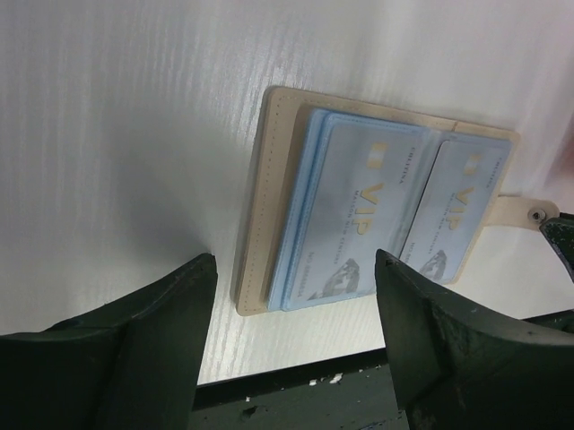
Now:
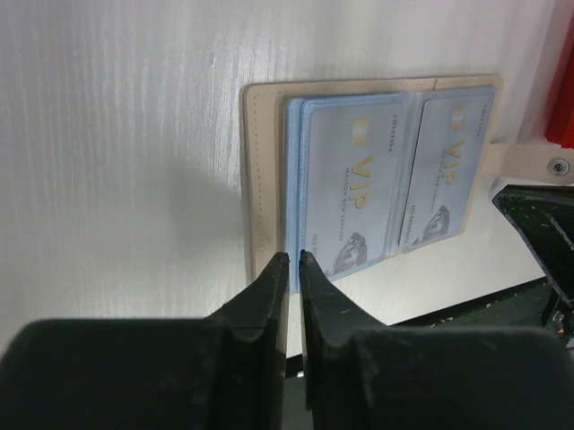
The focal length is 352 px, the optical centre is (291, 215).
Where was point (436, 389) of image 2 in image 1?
on the gripper
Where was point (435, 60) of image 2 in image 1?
[458, 102]
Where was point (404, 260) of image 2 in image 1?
hidden
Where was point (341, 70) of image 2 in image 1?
[366, 92]
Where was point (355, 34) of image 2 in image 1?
[386, 60]
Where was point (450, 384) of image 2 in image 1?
on the gripper
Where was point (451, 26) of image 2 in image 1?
[478, 73]
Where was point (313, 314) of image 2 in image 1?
on the gripper
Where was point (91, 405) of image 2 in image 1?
on the gripper
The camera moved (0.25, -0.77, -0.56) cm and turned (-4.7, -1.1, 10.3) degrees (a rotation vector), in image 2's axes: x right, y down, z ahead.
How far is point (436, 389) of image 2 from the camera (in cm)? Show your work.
In image 1: it moves with the camera, so can't triangulate
Depth ≈ 3.0 cm
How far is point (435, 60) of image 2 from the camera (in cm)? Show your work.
In image 1: (458, 102)
Lens distortion: small
Without the rotation = (458, 102) rotated by (4.7, 1.1, -10.3) degrees = (446, 38)
Parallax in y = 38 − 60 = -22 px
Pixels from centre = 38 − 215 = -177 px
Depth = (focal length × move down − pixels from centre × move ahead) / parallax = (352 × (-0.77) − (-177) × (-0.56)) / (-22) = (-271.04 − 99.12) / (-22) = -370.16 / (-22) = 16.8 cm
